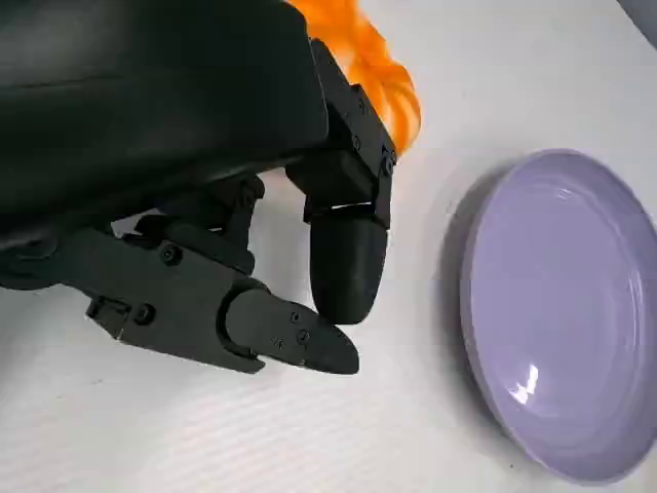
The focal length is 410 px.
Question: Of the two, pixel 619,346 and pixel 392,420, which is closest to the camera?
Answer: pixel 392,420

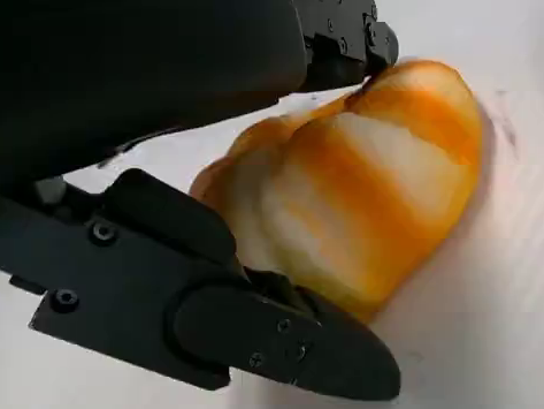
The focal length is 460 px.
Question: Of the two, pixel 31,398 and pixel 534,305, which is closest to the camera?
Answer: pixel 534,305

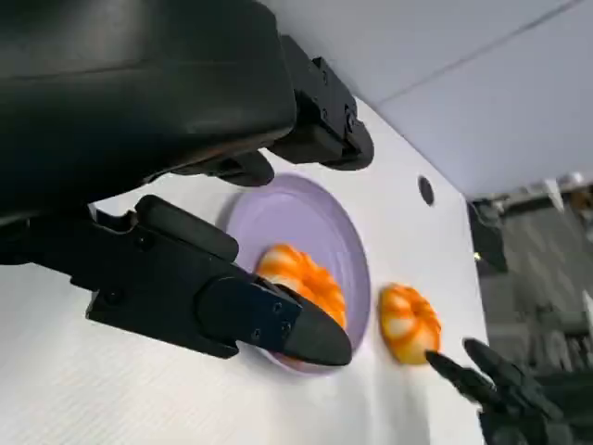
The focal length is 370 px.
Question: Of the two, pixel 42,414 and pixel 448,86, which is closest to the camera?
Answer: pixel 42,414

